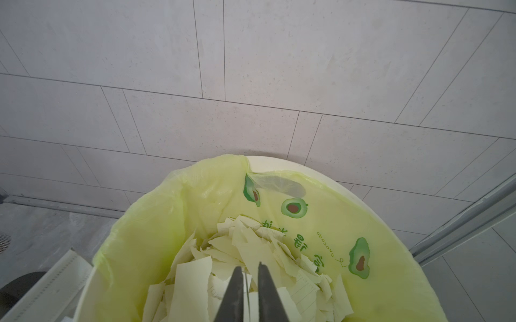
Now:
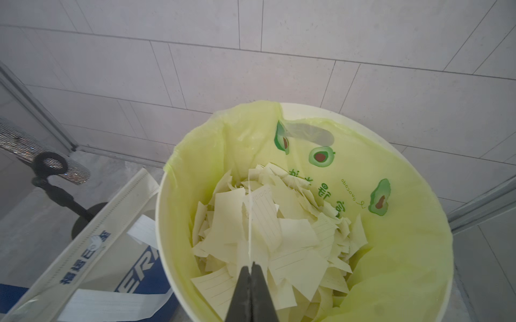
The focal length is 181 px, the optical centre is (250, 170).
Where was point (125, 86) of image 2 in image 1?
[71, 131]
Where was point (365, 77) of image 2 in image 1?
[328, 126]
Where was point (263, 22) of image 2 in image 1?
[227, 74]
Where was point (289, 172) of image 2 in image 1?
[262, 223]
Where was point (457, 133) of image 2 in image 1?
[412, 174]
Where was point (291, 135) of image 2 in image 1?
[261, 187]
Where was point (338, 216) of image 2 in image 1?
[317, 271]
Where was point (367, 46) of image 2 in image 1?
[327, 99]
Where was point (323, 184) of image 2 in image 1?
[299, 235]
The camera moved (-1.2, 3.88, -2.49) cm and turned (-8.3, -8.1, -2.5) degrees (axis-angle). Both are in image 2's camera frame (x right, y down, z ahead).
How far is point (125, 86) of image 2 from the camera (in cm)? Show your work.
Same point in image 1: (71, 131)
Lens distortion: small, but non-square pixels can throw off triangulation
Depth by eye ≈ 40.7 cm
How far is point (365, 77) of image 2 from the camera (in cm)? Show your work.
Same point in image 1: (328, 126)
Lens distortion: small, but non-square pixels can throw off triangulation
Depth by eye ≈ 30.1 cm
